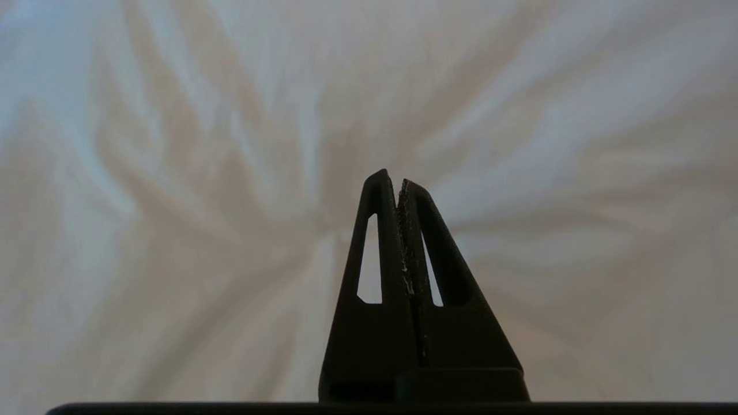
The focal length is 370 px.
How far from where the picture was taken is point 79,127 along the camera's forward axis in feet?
0.66

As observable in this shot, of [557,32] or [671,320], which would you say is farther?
[671,320]

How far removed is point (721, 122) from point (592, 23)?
63 millimetres

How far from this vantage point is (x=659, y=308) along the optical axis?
0.662ft

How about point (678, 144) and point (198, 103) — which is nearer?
point (678, 144)

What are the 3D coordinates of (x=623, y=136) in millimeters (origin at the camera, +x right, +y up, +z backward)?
(100, 29, -147)

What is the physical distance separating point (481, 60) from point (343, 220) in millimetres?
91

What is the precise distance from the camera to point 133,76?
201mm

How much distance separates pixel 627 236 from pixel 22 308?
27.7 cm

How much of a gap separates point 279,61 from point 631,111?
0.15 metres

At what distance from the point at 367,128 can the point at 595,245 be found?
10.8cm

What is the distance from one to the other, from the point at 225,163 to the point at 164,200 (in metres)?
0.03

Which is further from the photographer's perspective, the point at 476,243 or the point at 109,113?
the point at 109,113

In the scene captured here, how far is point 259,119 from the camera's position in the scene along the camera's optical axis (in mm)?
177

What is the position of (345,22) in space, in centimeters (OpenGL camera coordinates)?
(-1.2, 9.0, -17.9)

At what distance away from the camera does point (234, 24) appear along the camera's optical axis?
0.19 metres

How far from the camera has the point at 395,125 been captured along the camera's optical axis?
16.3cm

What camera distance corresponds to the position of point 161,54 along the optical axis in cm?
20.1

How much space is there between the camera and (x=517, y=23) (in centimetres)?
15.8

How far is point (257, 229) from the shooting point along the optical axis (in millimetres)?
171

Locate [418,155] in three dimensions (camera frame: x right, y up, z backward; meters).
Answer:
(0.021, 0.023, -0.159)
